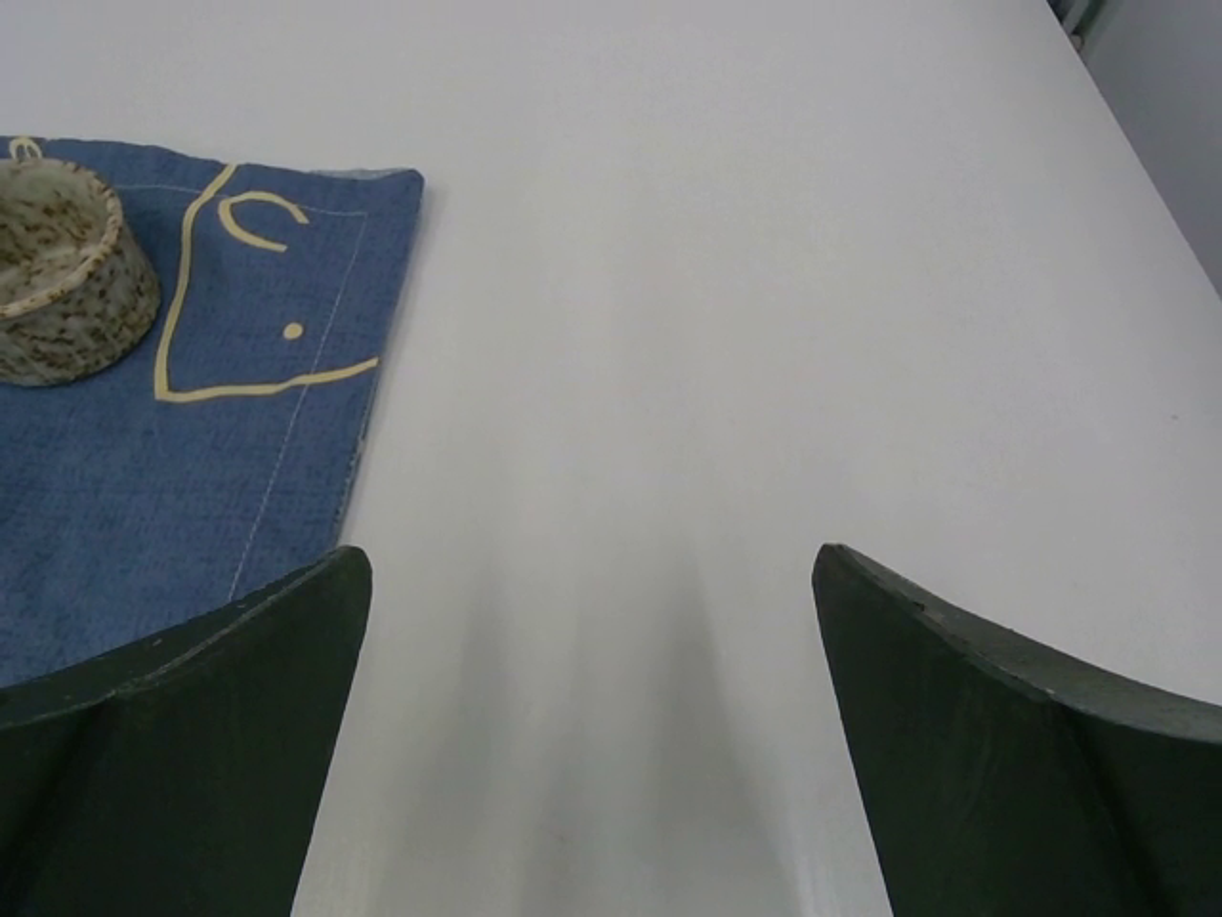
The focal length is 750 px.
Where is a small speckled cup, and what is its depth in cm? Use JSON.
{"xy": [79, 281], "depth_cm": 22.5}
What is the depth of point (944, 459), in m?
0.251
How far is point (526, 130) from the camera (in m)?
0.329
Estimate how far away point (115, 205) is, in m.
0.238
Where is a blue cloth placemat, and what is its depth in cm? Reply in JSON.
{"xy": [172, 478], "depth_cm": 23.0}
